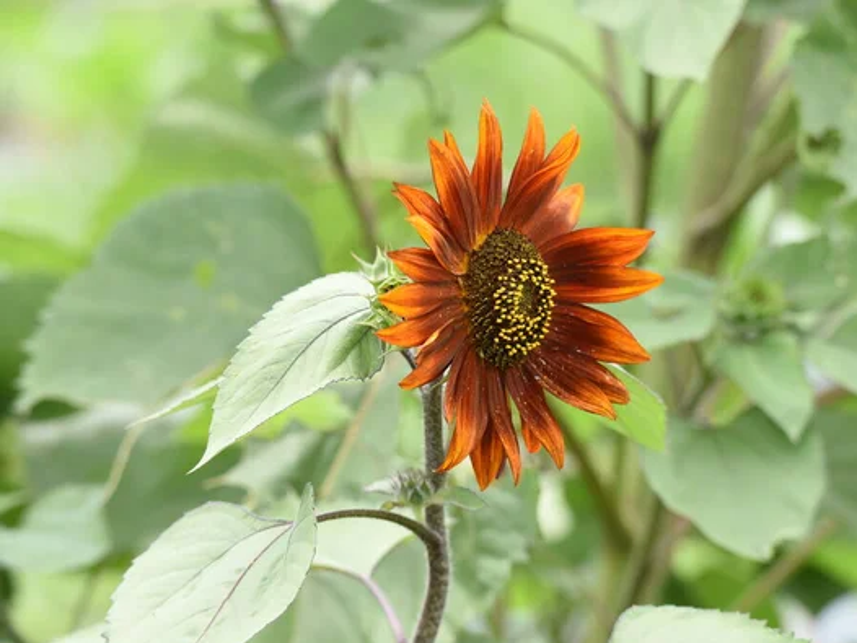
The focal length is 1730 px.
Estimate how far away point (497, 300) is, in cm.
51.0
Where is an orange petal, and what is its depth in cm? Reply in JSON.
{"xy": [487, 171], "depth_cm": 49.9}
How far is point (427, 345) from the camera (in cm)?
48.3
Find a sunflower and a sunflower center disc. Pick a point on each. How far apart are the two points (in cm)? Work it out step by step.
Sunflower: at (512, 298), depth ≈ 51.0 cm
Sunflower center disc: at (507, 298), depth ≈ 51.0 cm
Difference in the image plane ≈ 0.1 cm
Depth difference = 51.0 - 51.0 = 0.0 cm
Total distance = sqrt(difference in the image plane^2 + depth difference^2) = sqrt(0.1^2 + 0.0^2) = 0.1 cm
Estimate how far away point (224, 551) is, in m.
0.505
